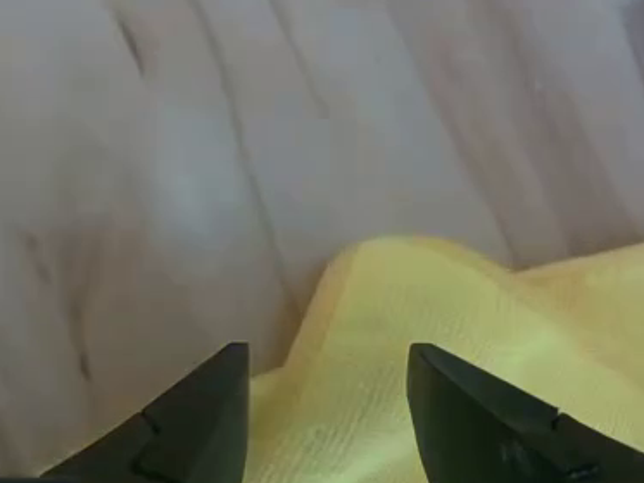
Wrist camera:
<question>How far back from the lens is the yellow towel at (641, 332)? [cm] Answer in JSON.</question>
<answer>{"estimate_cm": 14.9}</answer>
<question>Does the yellow towel appear on the left or right relative to the tool tip? Answer in JSON.</question>
<answer>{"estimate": "right"}</answer>
